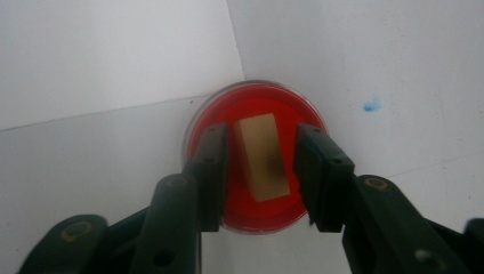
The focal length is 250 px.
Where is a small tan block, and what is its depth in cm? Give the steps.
Pixel: (256, 129)
Edges: (253, 118), (270, 198)
Span in pixels = √((270 − 253)² + (198 − 118)²) = 82 px
True span ≈ 3.3 cm
Depth = focal length × true span ÷ span in pixels = 250 × 3.3 ÷ 82 = 10.1 cm
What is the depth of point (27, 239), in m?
0.122
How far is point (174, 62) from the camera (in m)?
0.132
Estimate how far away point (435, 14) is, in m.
0.161
